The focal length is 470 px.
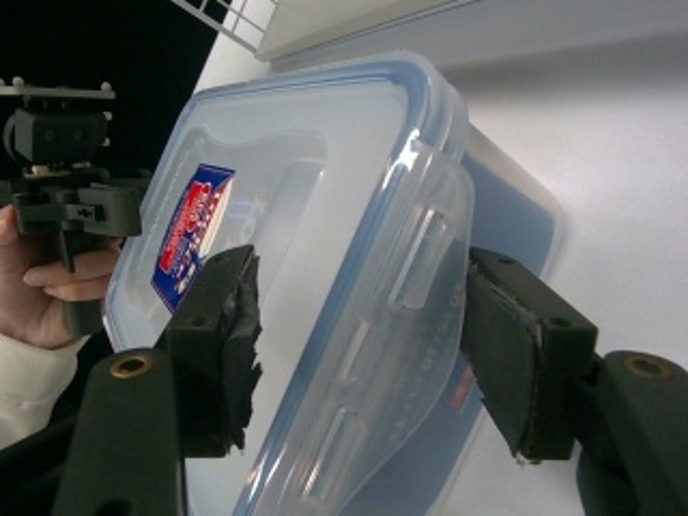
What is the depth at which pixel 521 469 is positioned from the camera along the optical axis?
0.124m

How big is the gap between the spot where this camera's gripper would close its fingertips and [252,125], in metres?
0.069

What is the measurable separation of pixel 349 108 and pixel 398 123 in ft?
0.056

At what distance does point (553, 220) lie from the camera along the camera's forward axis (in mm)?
134

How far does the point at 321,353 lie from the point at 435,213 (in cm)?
3.0

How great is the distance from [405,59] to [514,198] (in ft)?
0.126

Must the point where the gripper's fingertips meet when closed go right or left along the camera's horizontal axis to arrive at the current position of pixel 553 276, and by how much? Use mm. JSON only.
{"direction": "right", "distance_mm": 54}

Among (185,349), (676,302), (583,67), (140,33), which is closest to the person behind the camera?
(185,349)

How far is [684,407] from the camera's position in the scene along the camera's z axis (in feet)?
0.192

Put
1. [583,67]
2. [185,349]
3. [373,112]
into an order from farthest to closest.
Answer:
[583,67], [373,112], [185,349]

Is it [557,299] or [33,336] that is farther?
[33,336]

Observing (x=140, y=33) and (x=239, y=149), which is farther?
(x=140, y=33)

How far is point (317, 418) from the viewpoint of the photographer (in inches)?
3.06

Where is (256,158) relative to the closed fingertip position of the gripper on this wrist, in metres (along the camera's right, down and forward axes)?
(-0.028, -0.035, 0.019)

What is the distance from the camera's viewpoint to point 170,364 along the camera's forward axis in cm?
6.4

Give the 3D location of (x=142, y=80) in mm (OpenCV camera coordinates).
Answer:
(-457, -404, 1035)

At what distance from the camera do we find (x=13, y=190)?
0.259 metres

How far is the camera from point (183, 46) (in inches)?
41.82

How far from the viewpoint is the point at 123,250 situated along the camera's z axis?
22.9 centimetres

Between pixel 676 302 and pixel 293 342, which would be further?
pixel 676 302

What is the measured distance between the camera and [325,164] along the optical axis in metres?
0.095

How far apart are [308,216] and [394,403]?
39mm

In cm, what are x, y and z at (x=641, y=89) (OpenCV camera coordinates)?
(8.1, -4.6, 13.1)

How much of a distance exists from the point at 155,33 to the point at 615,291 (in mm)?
1150

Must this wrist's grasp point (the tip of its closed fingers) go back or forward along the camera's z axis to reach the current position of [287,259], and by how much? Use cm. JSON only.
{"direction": "back", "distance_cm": 1.9}

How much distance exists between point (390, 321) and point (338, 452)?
2.4cm

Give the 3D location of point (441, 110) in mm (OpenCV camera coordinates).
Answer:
(16, -24, 78)
